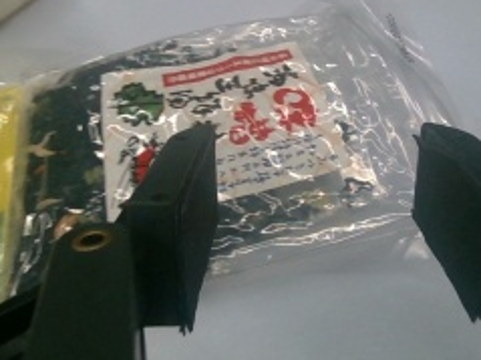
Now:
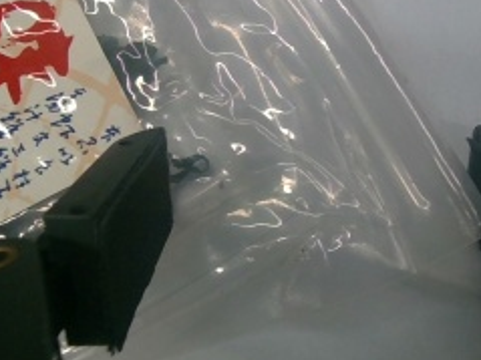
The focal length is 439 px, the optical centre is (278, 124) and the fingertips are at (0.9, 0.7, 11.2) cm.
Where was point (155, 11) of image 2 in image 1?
[358, 106]
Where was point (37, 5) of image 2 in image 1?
[301, 92]
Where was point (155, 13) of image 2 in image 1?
[357, 107]
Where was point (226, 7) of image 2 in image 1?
[393, 111]
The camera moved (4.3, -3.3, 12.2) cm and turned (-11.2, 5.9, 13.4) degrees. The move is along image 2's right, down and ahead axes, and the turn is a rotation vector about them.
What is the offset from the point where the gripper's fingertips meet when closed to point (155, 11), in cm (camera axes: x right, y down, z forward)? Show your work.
Match in image 1: (358, 106)
Lens distortion: small
With the camera's turn undone = (358, 106) rotated by (11.2, -5.9, -13.4) degrees = (297, 6)
Shift in x = 297 - 155 = 142 px
Pixels from centre = 297 - 278 = 19 px
Depth = (focal length · move right - pixels from centre · move ahead) / shift = (439 · 4.3 - 19 · 12.2) / 142 = (1887.7 - 231.8) / 142 = 1655.9 / 142 = 11.7 cm
Right of the camera = (x - centre x) · depth / focal length = (155 - 278) · 11.7 / 439 = -3.3 cm
Down from the camera = (y - centre y) · depth / focal length = (11 - 124) · 11.7 / 439 = -3.0 cm
Offset = (right, down, depth) - fingertips = (-3.3, -3.0, 11.7) - (0.9, 0.7, 11.2) = (-4.2, -3.7, 0.5) cm
Between the fingers? no
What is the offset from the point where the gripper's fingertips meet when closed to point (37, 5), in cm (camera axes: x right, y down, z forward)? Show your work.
Match in image 1: (301, 92)
Lens distortion: small
With the camera's turn undone = (301, 92) rotated by (11.2, -5.9, -13.4) degrees = (237, 5)
Shift in x = 237 - 37 = 200 px
Pixels from centre = 237 - 278 = -41 px
Depth = (focal length · move right - pixels from centre · move ahead) / shift = (439 · 4.3 - (-41) · 12.2) / 200 = (1887.7 - (-500.2)) / 200 = 2387.9 / 200 = 11.9 cm
Right of the camera = (x - centre x) · depth / focal length = (37 - 278) · 11.9 / 439 = -6.5 cm
Down from the camera = (y - centre y) · depth / focal length = (5 - 124) · 11.9 / 439 = -3.2 cm
Offset = (right, down, depth) - fingertips = (-6.5, -3.2, 11.9) - (0.9, 0.7, 11.2) = (-7.4, -3.9, 0.7) cm
Between the fingers? no
